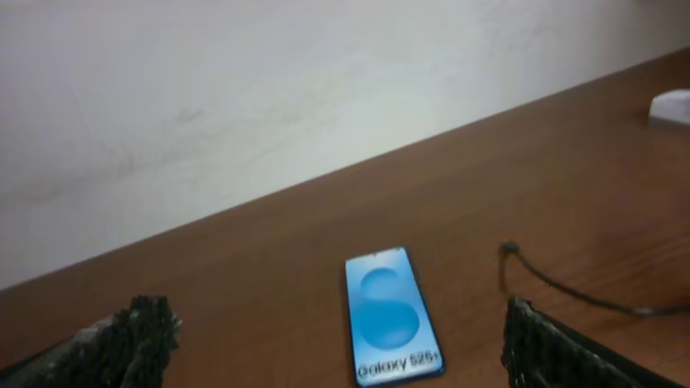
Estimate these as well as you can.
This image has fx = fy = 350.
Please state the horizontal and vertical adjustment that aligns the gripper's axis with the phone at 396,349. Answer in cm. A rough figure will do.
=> The gripper should go 4 cm right and 18 cm down.
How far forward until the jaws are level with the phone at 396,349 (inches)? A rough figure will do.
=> Roughly 6 in.
